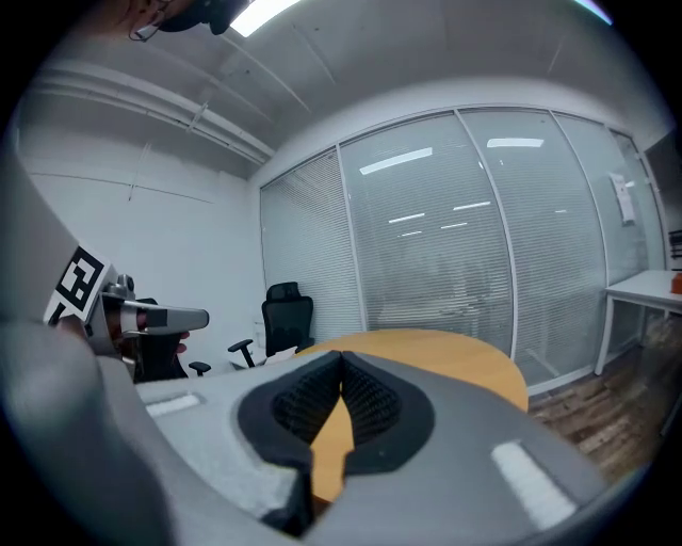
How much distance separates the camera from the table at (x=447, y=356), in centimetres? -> 57.5 centimetres
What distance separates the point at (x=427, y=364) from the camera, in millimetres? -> 558 millimetres
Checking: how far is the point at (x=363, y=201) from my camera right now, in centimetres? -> 122.5 centimetres
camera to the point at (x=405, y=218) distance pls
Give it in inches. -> 43.1 inches
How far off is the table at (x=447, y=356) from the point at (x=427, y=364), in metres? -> 0.105 metres
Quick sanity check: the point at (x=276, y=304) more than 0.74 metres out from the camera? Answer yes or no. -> yes
